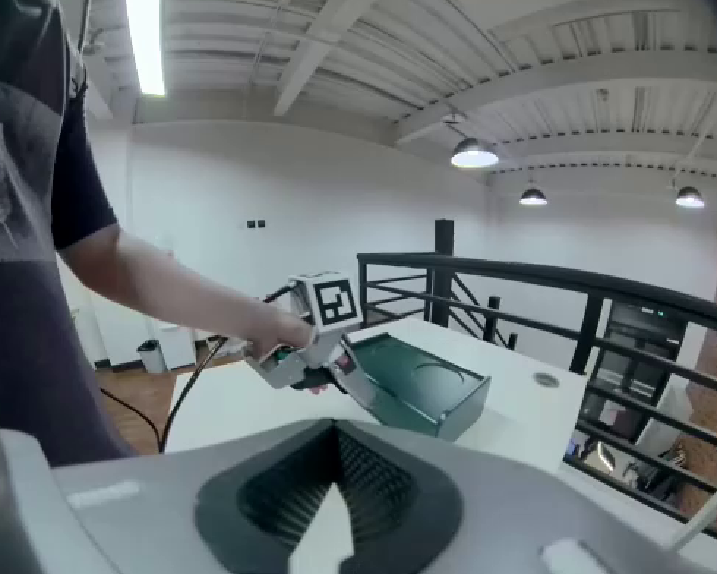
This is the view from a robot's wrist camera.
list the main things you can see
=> green box, white table, hand-held gripper with marker cube, person's arm, black railing, pendant lights, trash bin
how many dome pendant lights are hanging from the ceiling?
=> three
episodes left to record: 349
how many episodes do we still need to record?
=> 349 episodes
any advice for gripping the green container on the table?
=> pinch one thin wall, keep it level
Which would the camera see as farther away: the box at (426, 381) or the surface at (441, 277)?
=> the surface at (441, 277)
